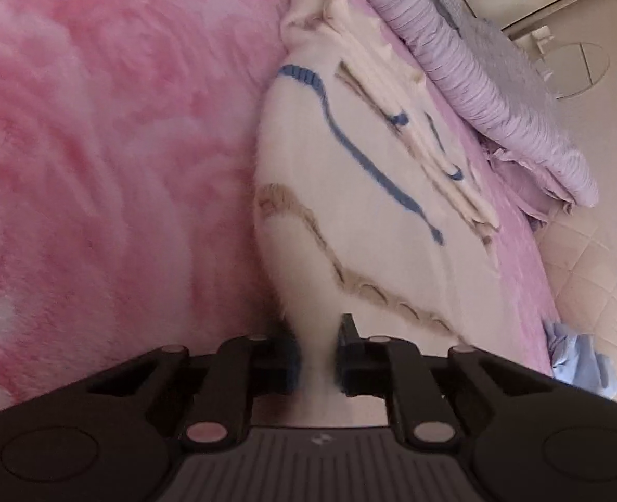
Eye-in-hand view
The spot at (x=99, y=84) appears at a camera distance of 0.13 m.
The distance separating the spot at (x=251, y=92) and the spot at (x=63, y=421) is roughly 0.20 m.
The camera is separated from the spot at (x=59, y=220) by 0.10 m.
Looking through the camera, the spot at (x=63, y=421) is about 0.06 m away.
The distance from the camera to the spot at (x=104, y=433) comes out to 0.06 m.
